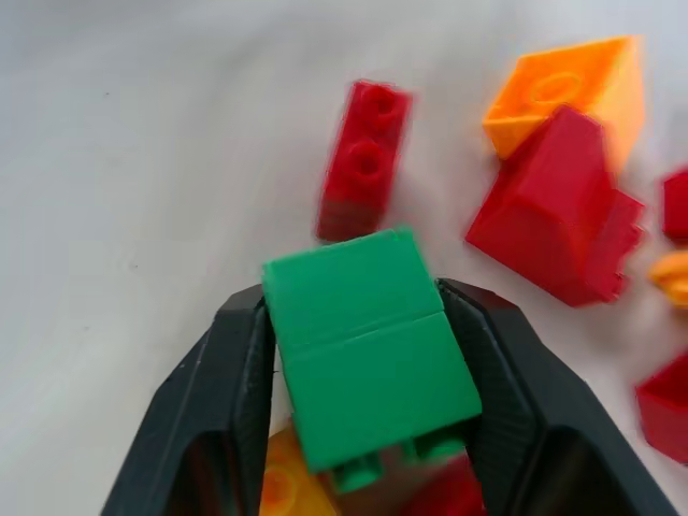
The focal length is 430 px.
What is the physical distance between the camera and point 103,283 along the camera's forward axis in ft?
0.377

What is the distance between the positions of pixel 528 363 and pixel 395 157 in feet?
0.190

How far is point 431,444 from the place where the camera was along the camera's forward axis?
74 millimetres

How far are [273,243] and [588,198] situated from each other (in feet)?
0.266

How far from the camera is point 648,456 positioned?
109mm

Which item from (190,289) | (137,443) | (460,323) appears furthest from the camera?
(190,289)

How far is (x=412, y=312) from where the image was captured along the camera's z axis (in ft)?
0.257

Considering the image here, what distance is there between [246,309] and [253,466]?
0.028 m

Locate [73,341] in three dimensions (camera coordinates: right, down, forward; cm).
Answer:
(-6.9, 2.2, 11.0)

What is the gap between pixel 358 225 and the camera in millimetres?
112

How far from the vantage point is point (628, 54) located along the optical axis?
0.112 metres

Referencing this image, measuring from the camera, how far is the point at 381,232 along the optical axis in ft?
0.285

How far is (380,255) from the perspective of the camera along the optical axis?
8.4cm

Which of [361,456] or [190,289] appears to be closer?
[361,456]

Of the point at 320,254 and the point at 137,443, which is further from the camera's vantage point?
the point at 320,254

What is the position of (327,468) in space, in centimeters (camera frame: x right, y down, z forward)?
(-0.2, 3.5, 7.0)

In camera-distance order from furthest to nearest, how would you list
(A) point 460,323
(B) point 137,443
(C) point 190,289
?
(C) point 190,289, (A) point 460,323, (B) point 137,443

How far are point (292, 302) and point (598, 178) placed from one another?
79 mm

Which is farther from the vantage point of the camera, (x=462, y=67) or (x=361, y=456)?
(x=462, y=67)

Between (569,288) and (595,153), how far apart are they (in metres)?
0.035

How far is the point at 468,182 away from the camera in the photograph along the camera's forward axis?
5.10 inches

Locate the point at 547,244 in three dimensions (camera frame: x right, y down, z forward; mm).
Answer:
(51, -3, 103)
